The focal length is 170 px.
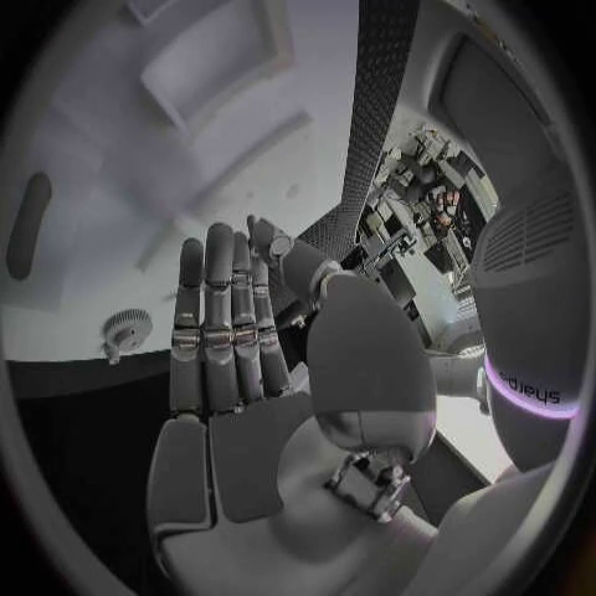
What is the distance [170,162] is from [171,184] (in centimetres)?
1.4

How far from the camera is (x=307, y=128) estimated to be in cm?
11.1

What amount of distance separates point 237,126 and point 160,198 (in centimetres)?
6.4

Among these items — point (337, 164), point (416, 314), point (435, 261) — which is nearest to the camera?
point (337, 164)

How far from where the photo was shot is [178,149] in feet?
0.231

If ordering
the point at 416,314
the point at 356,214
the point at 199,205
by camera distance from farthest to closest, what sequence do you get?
the point at 416,314, the point at 356,214, the point at 199,205

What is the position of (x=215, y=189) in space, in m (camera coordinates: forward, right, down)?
(0.110, -0.060, -0.066)

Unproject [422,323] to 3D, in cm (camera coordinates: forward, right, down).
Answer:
(312.7, 297.6, 49.2)

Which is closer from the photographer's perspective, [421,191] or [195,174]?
[195,174]

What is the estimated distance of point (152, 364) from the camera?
0.871 ft

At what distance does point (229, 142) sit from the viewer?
8.8 cm

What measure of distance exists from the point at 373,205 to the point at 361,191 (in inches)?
46.74

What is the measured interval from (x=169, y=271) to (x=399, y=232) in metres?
1.509

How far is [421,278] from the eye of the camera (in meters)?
2.951

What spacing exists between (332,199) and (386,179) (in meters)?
2.645

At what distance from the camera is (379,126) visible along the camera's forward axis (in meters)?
0.152

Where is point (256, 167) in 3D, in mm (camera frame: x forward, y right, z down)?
(114, -29, -82)

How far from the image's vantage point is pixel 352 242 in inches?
20.53

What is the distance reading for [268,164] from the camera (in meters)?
0.119

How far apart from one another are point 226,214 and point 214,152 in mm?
50

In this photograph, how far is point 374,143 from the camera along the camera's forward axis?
0.583ft

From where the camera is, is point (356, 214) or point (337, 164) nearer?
point (337, 164)

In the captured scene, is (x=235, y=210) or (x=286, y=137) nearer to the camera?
(x=286, y=137)
